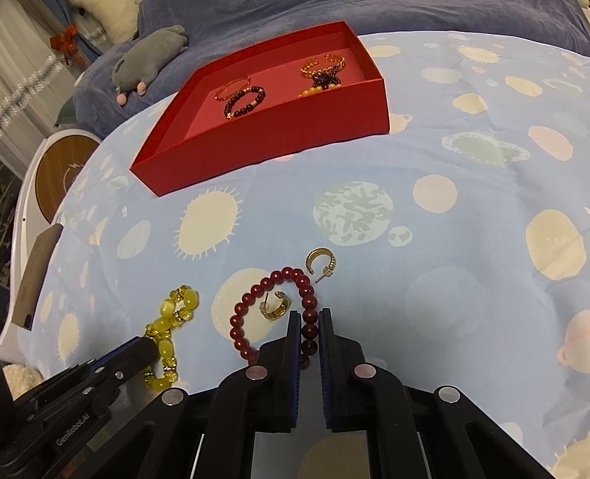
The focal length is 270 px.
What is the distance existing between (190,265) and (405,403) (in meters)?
0.177

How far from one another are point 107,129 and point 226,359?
1.318m

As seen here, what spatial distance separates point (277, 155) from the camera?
22.3cm

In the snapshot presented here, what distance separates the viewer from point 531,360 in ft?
0.282

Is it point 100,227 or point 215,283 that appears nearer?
point 215,283

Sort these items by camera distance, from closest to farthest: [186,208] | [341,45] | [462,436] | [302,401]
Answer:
[462,436]
[302,401]
[186,208]
[341,45]

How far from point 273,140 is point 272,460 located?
0.220 meters

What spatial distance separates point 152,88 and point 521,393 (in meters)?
1.270

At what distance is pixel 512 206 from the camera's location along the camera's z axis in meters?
0.130

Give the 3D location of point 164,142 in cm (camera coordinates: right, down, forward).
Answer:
(-15.5, -11.5, 28.0)

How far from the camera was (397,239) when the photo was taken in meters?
0.149

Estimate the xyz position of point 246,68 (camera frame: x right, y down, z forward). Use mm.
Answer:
(-78, -265, 357)

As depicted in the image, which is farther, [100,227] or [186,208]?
[100,227]

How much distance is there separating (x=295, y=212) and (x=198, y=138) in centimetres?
10.4

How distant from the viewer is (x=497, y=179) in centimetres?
14.4

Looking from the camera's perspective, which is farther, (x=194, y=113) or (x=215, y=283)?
(x=194, y=113)

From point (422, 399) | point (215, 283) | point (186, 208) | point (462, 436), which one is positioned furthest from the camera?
point (186, 208)

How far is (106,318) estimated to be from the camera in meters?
0.202

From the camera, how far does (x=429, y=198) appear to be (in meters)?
0.156

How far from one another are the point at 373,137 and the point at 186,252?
0.573 feet

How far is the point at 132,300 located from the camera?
201mm

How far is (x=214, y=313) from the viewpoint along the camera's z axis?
0.546 feet

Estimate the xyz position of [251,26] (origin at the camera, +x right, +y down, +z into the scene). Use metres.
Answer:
(-0.192, -0.884, 0.856)
